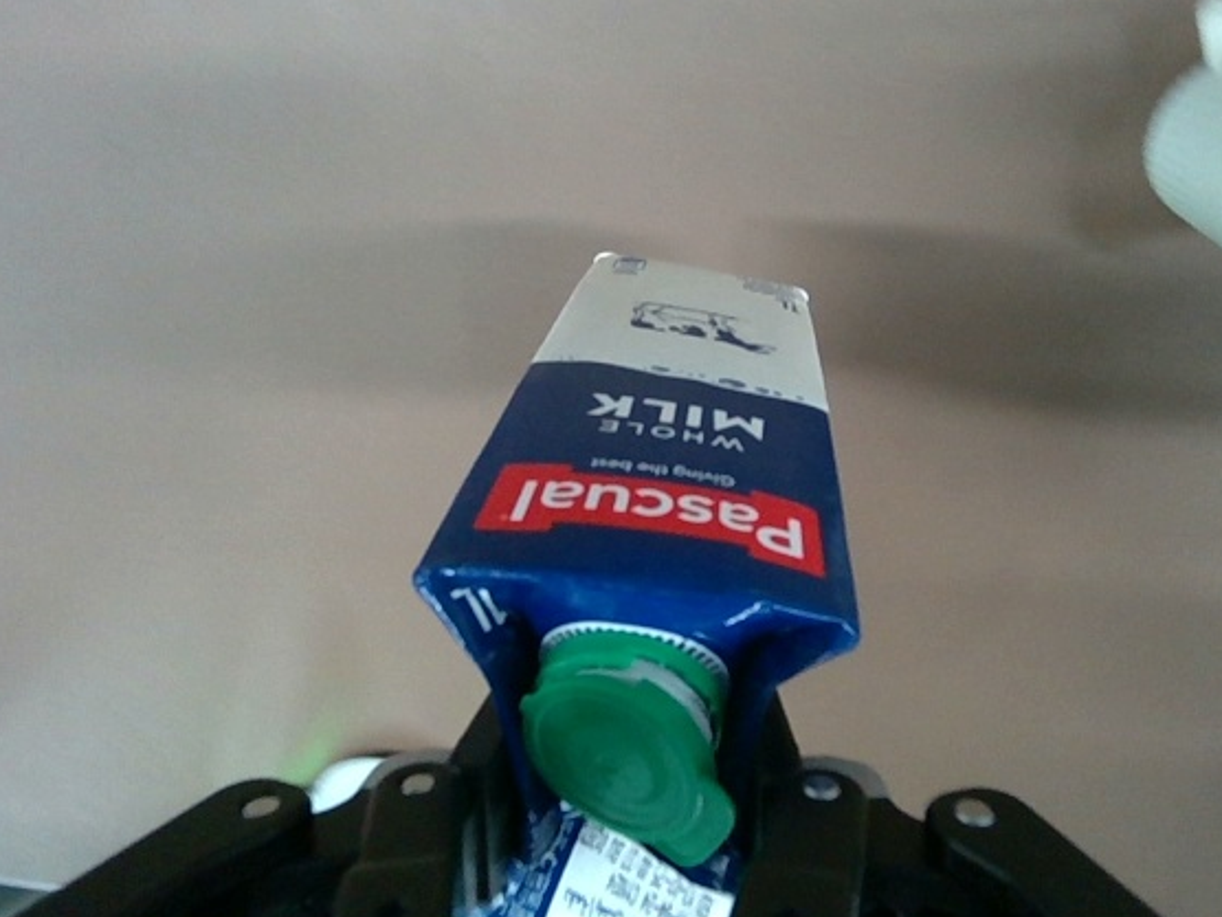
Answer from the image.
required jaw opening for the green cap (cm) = 2.7
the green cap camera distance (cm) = 11.2
